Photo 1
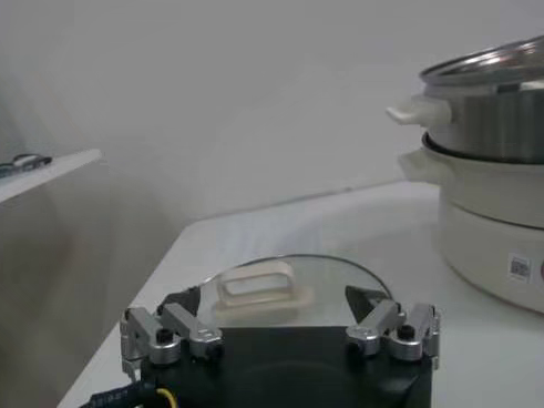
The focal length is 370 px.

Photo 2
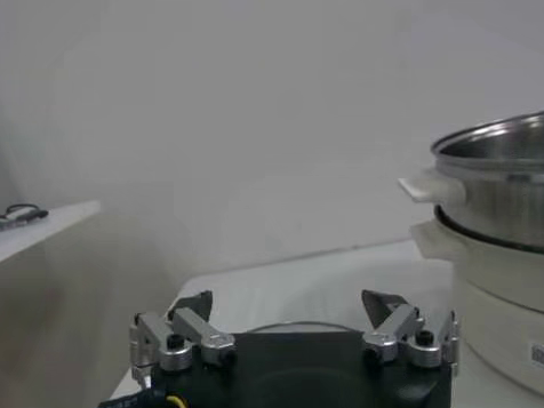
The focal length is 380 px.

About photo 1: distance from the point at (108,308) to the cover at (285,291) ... 666 millimetres
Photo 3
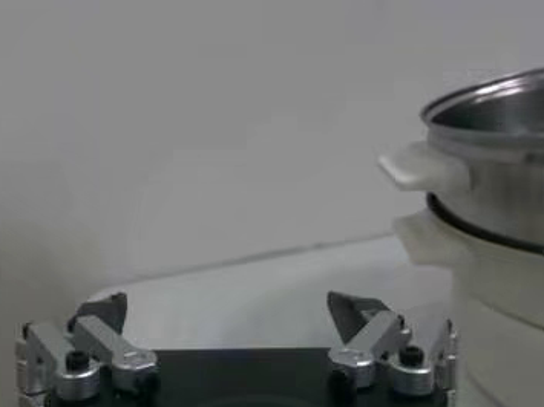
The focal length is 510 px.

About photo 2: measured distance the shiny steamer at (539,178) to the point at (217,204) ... 559 millimetres
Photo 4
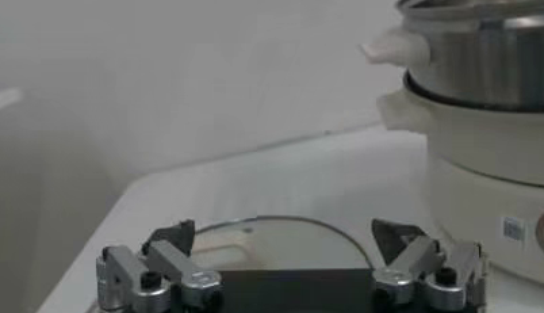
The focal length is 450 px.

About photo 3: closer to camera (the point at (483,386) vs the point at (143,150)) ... the point at (483,386)
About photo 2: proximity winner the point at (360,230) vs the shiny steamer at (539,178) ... the shiny steamer at (539,178)
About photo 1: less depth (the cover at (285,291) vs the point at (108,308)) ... the cover at (285,291)
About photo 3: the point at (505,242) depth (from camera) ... 339 millimetres
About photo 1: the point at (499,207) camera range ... 321 millimetres
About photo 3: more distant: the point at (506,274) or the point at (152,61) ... the point at (152,61)
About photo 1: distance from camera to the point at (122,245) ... 824 millimetres
